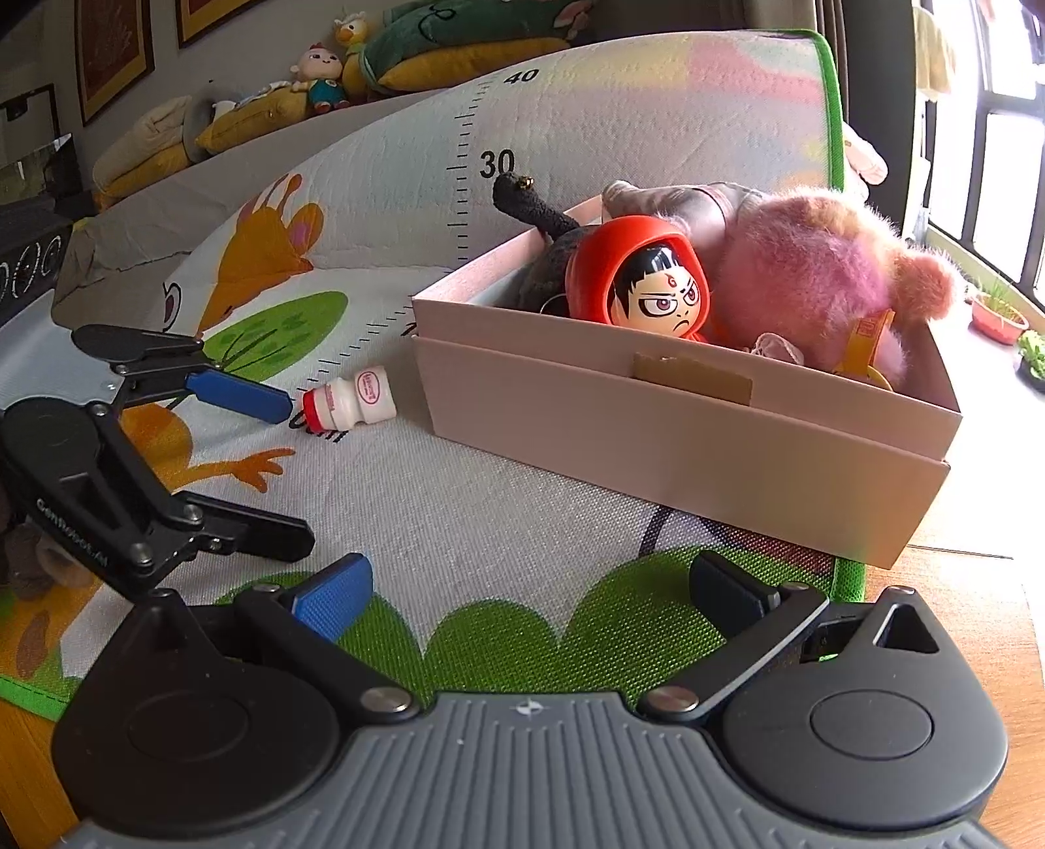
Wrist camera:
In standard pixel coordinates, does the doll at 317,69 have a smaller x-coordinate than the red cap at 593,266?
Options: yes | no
yes
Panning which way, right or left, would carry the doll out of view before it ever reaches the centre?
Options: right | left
right
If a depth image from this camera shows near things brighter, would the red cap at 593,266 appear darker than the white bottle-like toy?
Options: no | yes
no
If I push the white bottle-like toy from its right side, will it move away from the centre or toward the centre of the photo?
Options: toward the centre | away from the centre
away from the centre
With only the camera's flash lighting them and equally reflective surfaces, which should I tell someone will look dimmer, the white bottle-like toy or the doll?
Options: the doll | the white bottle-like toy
the doll
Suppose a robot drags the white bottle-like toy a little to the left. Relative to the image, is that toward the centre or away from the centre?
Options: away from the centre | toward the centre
away from the centre
